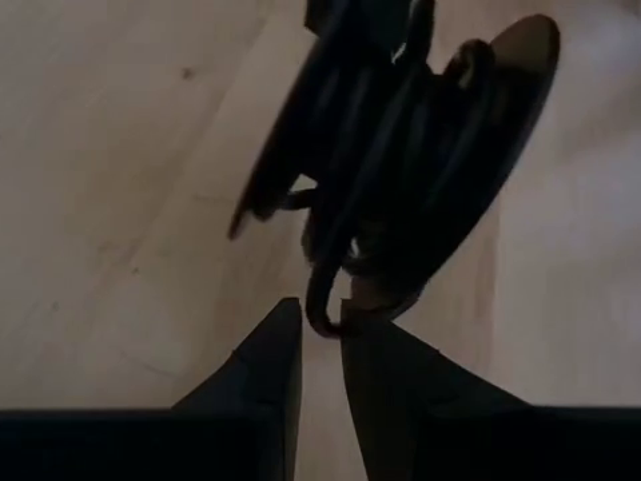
Please report the distance between the lens and pixel [184, 420]. Answer in inches.
Answer: 1.3 inches.
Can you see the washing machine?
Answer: No.
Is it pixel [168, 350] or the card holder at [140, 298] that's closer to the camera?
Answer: I'd need a view that shows the card holder, and this one doesn't.
Point to the reel.
Answer: [425, 120]
please estimate depth for pixel [46, 392]
Answer in inches.
Answer: 3.9 inches.
